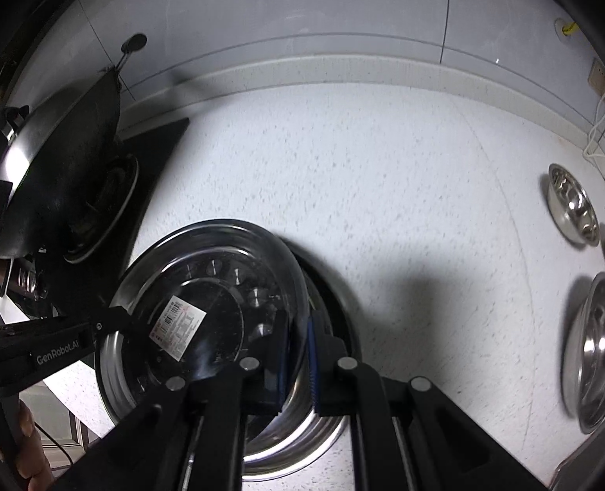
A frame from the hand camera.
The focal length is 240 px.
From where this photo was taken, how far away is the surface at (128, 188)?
About 0.257 m
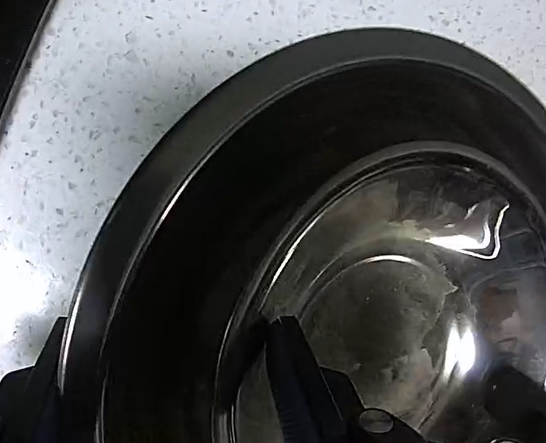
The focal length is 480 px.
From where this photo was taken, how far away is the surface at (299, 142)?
About 0.117 m
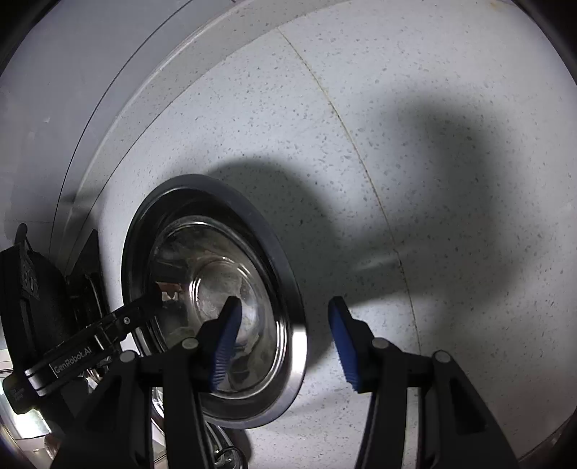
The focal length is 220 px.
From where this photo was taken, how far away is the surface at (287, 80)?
About 0.164 m
